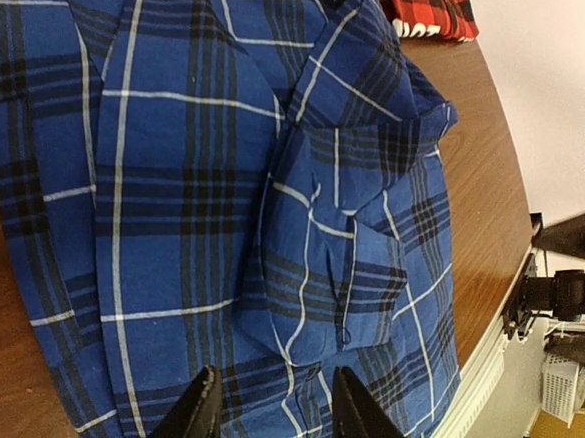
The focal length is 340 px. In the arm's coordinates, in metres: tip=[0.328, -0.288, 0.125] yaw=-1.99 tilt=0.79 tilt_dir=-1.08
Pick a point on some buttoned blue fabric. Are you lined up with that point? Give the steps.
Buttoned blue fabric: at (219, 130)
Spot straight below the gripper: (182, 326)
Gap right in the image: about 0.014 m
Gap up in the image: about 0.116 m
Image right, in the arm's axes = (cos(yaw), sin(yaw)) = (cos(-1.99), sin(-1.99)) = (-0.407, -0.913)
Image up, in the arm's axes = (-sin(yaw), cos(yaw)) = (0.913, -0.407)
Move = gap right * image right + gap up * image up = 0.014 * (-0.407, -0.913) + 0.116 * (0.913, -0.407) = (0.100, -0.060) m
Target = tip + move = (0.328, -0.288) + (0.100, -0.060) = (0.428, -0.348) m
Distance to move = sqrt(0.100^2 + (-0.060)^2) = 0.117 m
Lined up (within 0.02 m)? 0.117 >= 0.02, so no
